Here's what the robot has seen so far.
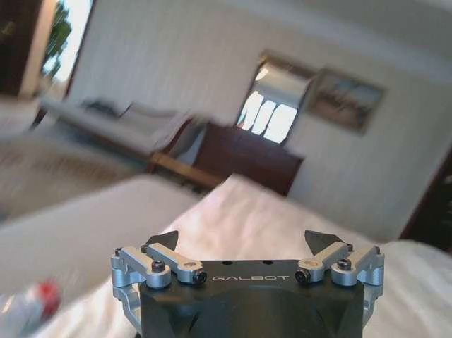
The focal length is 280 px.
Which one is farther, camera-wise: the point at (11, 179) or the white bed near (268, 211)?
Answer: point at (11, 179)
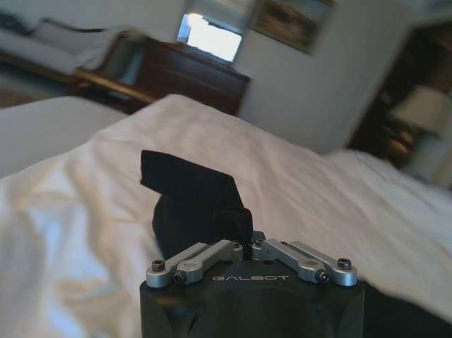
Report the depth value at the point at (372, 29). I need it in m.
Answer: 3.3
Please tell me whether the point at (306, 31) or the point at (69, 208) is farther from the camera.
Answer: point at (306, 31)
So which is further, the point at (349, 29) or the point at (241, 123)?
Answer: point at (349, 29)
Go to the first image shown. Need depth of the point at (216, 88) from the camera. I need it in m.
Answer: 3.6
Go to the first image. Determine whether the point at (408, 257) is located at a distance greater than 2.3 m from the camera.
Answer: No
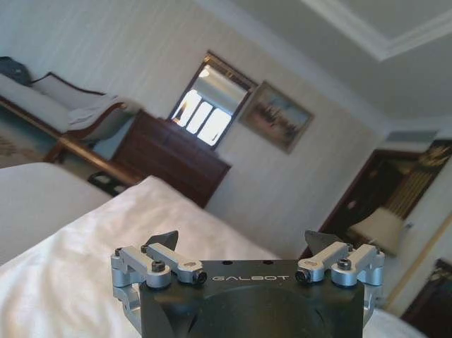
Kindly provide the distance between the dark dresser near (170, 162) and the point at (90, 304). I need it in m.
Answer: 2.6
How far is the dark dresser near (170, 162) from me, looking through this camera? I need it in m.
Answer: 3.1
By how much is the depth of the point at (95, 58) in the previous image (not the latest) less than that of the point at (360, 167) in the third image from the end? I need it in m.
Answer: 0.9
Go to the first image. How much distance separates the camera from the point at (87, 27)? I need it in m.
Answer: 3.7
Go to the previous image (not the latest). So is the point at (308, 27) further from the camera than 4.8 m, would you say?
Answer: No
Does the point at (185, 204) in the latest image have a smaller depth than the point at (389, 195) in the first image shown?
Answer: Yes
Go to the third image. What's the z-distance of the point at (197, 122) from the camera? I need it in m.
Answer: 3.5
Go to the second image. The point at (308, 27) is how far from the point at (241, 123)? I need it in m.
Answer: 2.4
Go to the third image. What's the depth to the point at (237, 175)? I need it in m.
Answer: 3.6
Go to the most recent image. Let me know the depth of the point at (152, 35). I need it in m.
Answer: 3.3
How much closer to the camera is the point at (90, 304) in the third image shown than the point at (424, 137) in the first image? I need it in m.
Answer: 2.8
